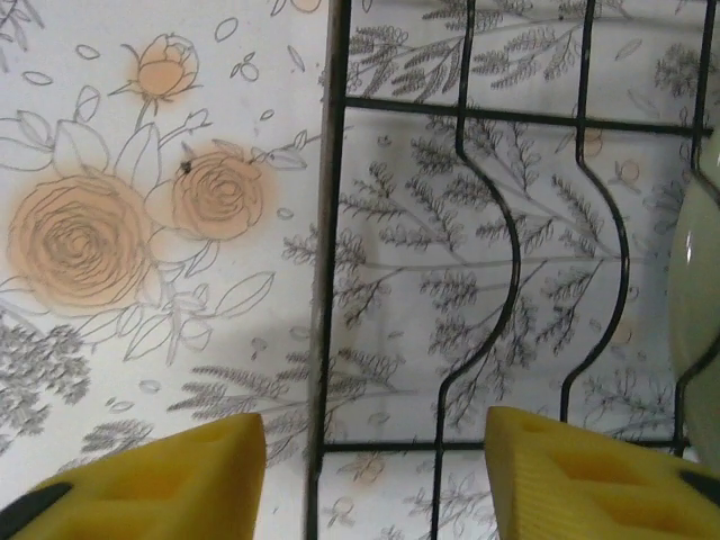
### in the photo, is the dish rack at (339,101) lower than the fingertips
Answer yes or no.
No

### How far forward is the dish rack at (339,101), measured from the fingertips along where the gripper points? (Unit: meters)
0.073 meters

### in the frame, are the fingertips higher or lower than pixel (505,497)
Higher

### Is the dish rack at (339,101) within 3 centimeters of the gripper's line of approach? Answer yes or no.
No

